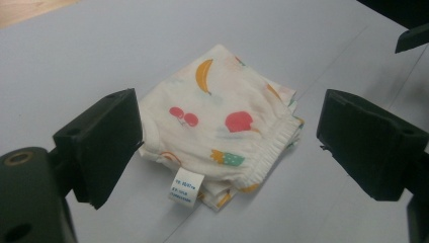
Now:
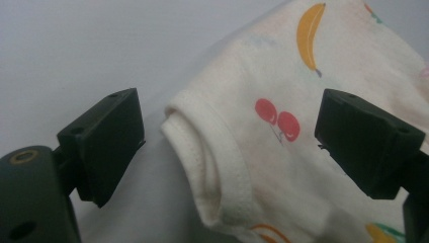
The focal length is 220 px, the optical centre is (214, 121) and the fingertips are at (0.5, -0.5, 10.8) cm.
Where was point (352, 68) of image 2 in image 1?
[229, 89]
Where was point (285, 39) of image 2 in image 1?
[189, 79]
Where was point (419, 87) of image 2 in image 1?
[264, 95]
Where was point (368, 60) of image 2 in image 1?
[238, 84]
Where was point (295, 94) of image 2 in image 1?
[196, 104]
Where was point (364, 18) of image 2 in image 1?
[236, 64]
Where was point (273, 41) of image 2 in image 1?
[182, 80]
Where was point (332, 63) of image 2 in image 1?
[218, 88]
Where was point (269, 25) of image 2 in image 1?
[180, 73]
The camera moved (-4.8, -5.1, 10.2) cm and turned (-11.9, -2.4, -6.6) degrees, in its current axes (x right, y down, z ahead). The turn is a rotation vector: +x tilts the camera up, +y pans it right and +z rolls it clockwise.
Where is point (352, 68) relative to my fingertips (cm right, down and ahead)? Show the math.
Same point in image 1: (229, 89)
Lens distortion: small
Corrected for the turn = (229, 89) rotated by (11.9, 2.4, 6.6) degrees = (246, 43)
Disparity in x = 246 - 352 = -106 px
Pixels from centre = 246 - 214 = 32 px
Depth = (focal length × move right - pixels from centre × move ahead) / disparity = (220 × (-4.8) - 32 × 10.2) / (-106) = (-1056 - 326.4) / (-106) = -1382.4 / (-106) = 13.0 cm
Right of the camera = (x - centre x) × depth / focal length = (352 - 214) × 13.0 / 220 = 8.2 cm
Down from the camera = (y - centre y) × depth / focal length = (68 - 121) × 13.0 / 220 = -3.1 cm
From the fingertips = (right, down, depth) - fingertips = (8.2, -3.1, 13.0) - (0.5, -0.5, 10.8) = (7.7, -2.6, 2.2) cm
Between the fingers? no
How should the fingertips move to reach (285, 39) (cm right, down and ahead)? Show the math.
Same point in image 1: (189, 79)
Lens distortion: small
Corrected for the turn = (189, 79) rotated by (11.9, 2.4, 6.6) degrees = (205, 27)
Disparity in x = 205 - 285 = -80 px
Pixels from centre = 205 - 214 = -9 px
Depth = (focal length × move right - pixels from centre × move ahead) / disparity = (220 × (-4.8) - (-9) × 10.2) / (-80) = (-1056 - (-91.8)) / (-80) = -964.2 / (-80) = 12.1 cm
Right of the camera = (x - centre x) × depth / focal length = (285 - 214) × 12.1 / 220 = 3.9 cm
Down from the camera = (y - centre y) × depth / focal length = (39 - 121) × 12.1 / 220 = -4.5 cm
From the fingertips = (right, down, depth) - fingertips = (3.9, -4.5, 12.1) - (0.5, -0.5, 10.8) = (3.4, -4.0, 1.3) cm
Between the fingers? no
